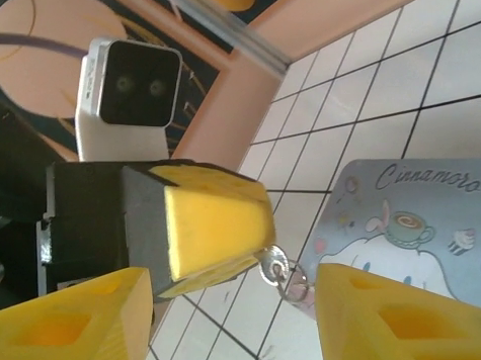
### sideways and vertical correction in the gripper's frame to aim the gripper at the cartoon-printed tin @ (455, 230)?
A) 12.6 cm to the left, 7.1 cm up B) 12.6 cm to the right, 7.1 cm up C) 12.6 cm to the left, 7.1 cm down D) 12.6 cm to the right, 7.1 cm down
D)

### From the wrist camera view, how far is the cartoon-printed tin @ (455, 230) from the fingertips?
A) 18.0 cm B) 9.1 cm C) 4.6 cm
A)

